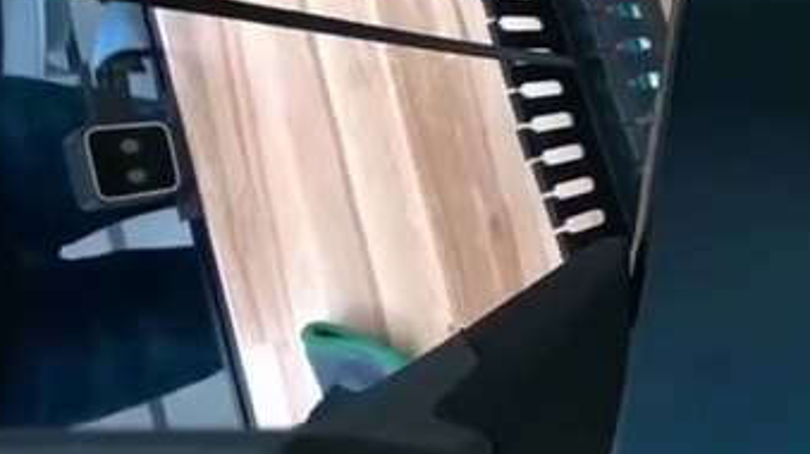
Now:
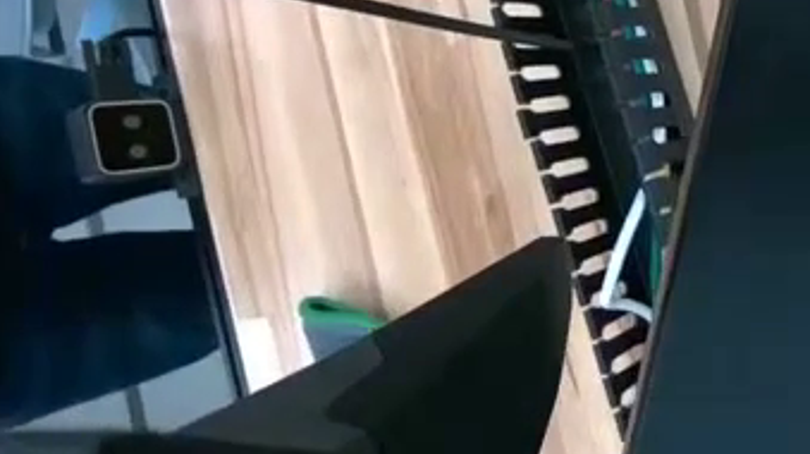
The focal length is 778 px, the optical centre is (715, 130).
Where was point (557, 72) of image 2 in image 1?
[559, 88]
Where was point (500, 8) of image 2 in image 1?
[497, 22]
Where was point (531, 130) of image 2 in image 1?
[533, 150]
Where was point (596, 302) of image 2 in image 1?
hidden
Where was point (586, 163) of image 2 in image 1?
[591, 183]
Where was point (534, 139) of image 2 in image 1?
[535, 160]
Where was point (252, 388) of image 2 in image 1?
[258, 415]
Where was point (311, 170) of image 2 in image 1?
[312, 192]
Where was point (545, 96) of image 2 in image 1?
[547, 114]
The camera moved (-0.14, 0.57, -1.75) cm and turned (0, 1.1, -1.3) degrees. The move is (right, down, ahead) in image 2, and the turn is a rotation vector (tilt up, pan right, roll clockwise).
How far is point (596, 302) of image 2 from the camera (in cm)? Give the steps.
Same point in image 1: hidden, so can't triangulate
Depth ≈ 31.4 cm
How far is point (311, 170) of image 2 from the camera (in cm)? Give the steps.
Same point in image 1: (312, 192)
Lens distortion: small
Corrected for the turn = (312, 192) rotated by (0, -1.1, 1.3) degrees = (292, 183)
Disparity in x = 292 - 311 = -19 px
Pixels from centre = 292 - 715 = -423 px
Depth = (focal length * move right - pixels from centre * move ahead) / disparity = (778 * (-0.14) - (-423) * (-1.75)) / (-19) = (-108.92 - 740.25) / (-19) = -849.17 / (-19) = 44.7 cm
